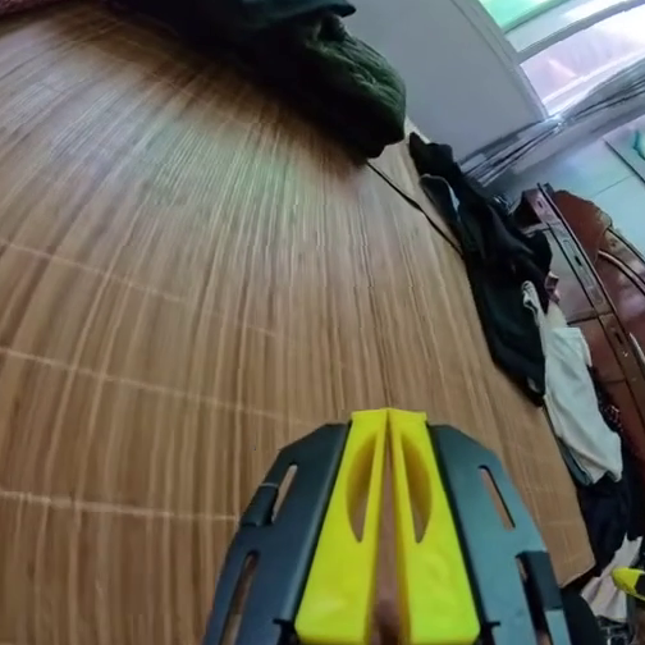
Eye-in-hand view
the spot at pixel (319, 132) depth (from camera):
62.2 cm.
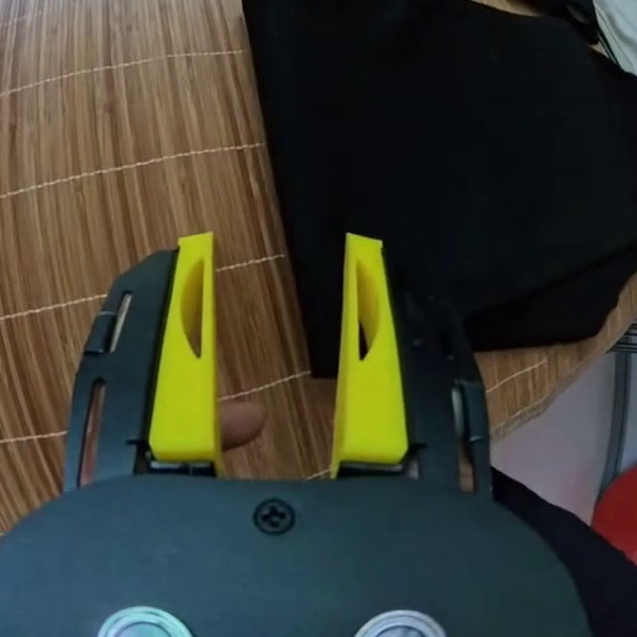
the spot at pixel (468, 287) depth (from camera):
23.2 cm.
